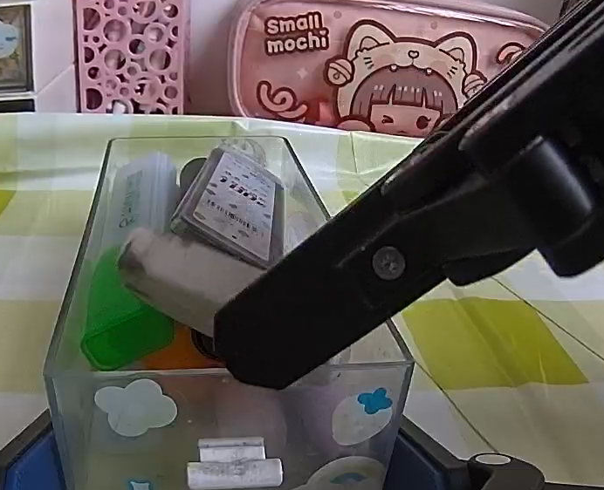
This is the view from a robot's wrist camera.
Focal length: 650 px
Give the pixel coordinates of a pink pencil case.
(373, 56)
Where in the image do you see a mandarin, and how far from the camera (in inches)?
not visible
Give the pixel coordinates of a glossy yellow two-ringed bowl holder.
no glossy yellow two-ringed bowl holder in view
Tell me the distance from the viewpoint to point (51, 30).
13.0 inches
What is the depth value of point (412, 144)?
14.7 inches
